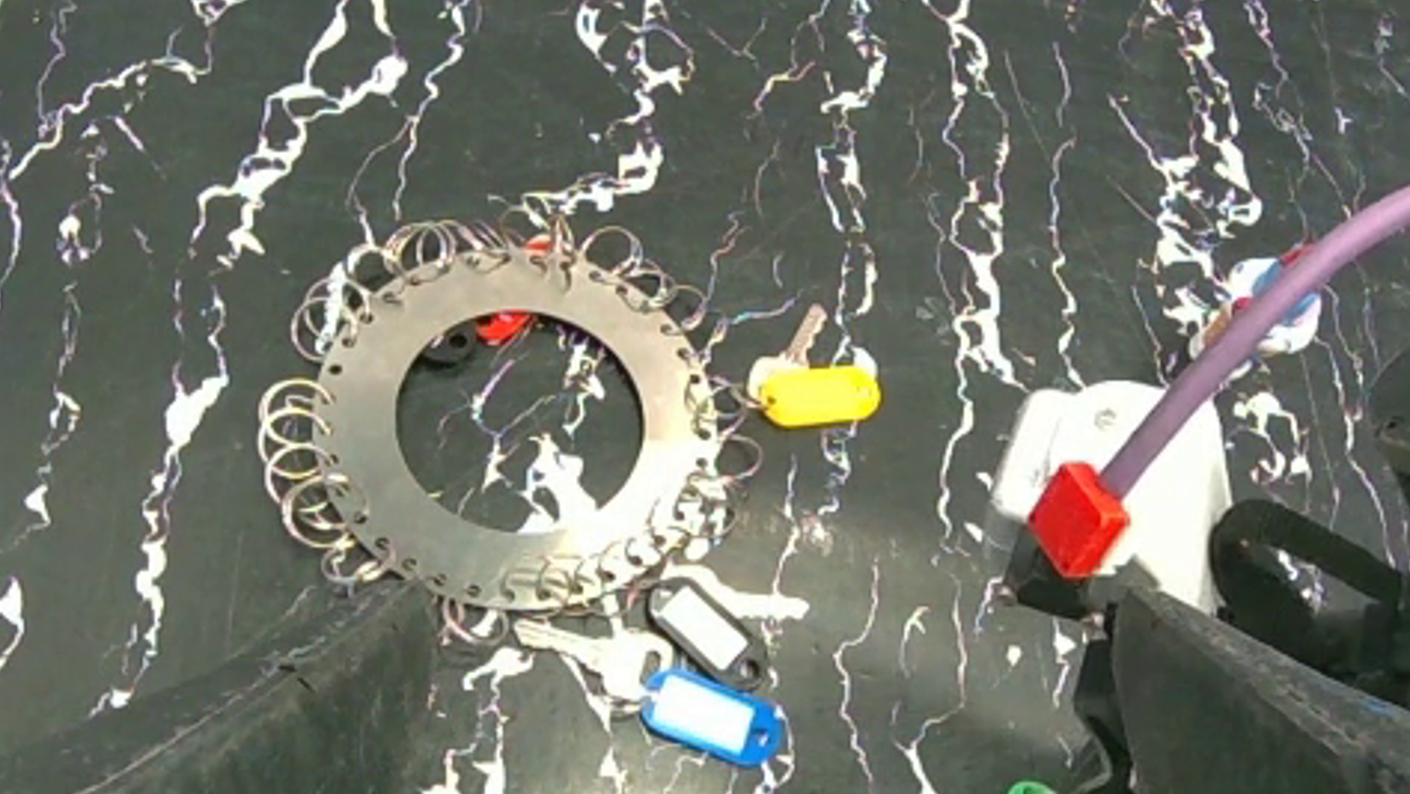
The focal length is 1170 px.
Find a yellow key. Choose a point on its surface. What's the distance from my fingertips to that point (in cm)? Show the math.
Where the fingertips would meet: at (772, 615), depth ≈ 14.9 cm
Yellow key: at (819, 397), depth ≈ 44.2 cm
Ahead = object depth − fingertip depth = 44.2 − 14.9 = 29.3 cm
Right of the fingertips ≈ 1.4 cm
Down from the fingertips ≈ -4.7 cm
Straight-line distance = √(ahead² + right² + down²) = √(29.3² + 1.4² + (-4.7)²) = 29.7 cm
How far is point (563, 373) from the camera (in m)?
0.429
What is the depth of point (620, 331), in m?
0.437
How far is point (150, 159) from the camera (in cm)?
42.5
